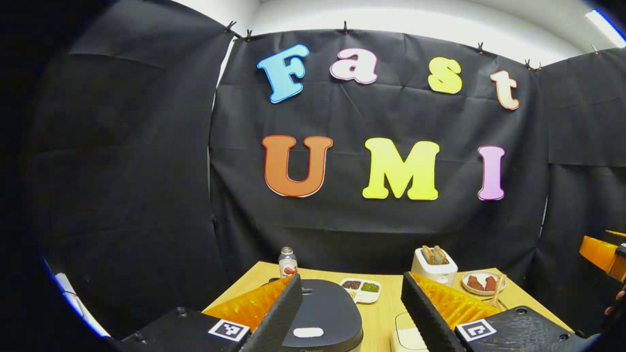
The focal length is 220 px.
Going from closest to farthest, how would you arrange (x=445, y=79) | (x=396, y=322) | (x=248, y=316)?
(x=248, y=316), (x=396, y=322), (x=445, y=79)

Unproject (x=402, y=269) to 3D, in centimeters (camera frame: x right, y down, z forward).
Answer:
(39.9, 49.4, 85.7)

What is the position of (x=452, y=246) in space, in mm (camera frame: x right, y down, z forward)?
(619, 368, 786)

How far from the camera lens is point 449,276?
0.501 meters

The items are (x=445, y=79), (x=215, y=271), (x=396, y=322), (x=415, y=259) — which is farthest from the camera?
(x=215, y=271)

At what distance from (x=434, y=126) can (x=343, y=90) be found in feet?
1.475

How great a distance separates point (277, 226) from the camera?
37.09 inches

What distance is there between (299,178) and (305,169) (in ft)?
0.156

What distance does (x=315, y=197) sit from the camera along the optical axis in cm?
92.3

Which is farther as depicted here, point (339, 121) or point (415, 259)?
point (339, 121)

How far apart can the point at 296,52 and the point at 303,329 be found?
1.165m

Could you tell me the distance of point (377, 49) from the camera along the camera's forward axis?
33.89 inches

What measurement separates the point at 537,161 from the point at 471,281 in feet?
2.400

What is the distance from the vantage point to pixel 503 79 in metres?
0.680

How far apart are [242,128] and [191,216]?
51.1cm

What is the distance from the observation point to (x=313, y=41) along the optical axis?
0.910 m

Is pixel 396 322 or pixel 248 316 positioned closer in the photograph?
pixel 248 316

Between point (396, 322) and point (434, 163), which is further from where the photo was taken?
point (434, 163)

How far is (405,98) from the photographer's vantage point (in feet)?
2.790

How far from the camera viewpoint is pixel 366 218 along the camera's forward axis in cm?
89.0

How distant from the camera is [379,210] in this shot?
2.898ft

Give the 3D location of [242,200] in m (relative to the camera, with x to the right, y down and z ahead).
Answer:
(-0.330, 0.122, 0.963)

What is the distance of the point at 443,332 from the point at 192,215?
40.35 inches
